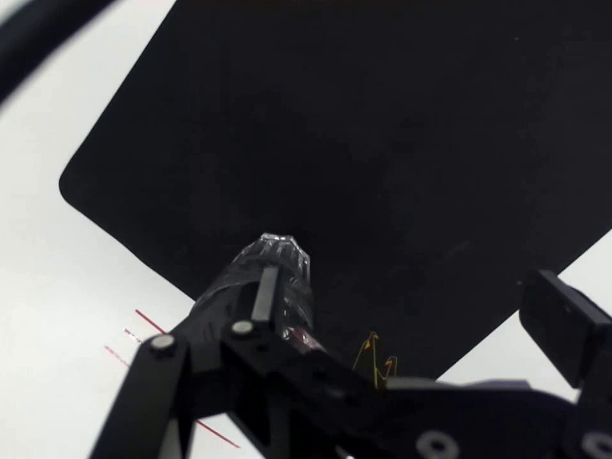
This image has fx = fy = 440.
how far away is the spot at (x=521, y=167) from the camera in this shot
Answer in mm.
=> 339 millimeters
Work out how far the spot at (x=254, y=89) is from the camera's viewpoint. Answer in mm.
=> 337 millimeters
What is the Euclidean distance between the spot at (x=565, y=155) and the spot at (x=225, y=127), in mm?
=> 266 millimeters
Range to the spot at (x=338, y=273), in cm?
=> 37.8 centimeters
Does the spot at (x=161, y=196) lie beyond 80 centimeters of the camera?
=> no
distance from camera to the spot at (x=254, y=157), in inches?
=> 13.9 inches
